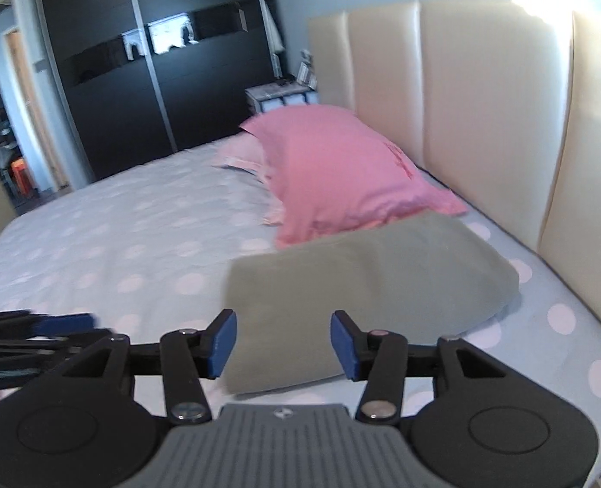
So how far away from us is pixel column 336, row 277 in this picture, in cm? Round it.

56

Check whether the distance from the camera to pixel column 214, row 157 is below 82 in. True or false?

true

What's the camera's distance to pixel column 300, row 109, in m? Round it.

1.02

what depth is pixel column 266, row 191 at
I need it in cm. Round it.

100

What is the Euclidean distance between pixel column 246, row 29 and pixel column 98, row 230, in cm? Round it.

183

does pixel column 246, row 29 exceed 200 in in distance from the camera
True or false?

false

